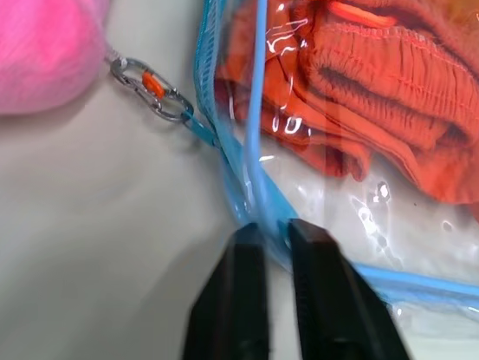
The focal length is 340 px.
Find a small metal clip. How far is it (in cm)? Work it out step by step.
Position in the image: (161, 97)
Edge pixels: (117, 58), (186, 120)
Size in pixels = sqrt((186 - 117)^2 + (120 - 58)^2) = 93 px
True size: about 3.5 cm
Distance from the camera = focal length * true size / size in pixels = 340 * 3.5 / 93 = 12.8 cm
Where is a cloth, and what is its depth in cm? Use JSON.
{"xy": [425, 91], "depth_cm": 12.6}
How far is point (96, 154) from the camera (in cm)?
11.9
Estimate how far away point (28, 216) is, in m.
0.11
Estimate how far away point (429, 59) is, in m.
0.13
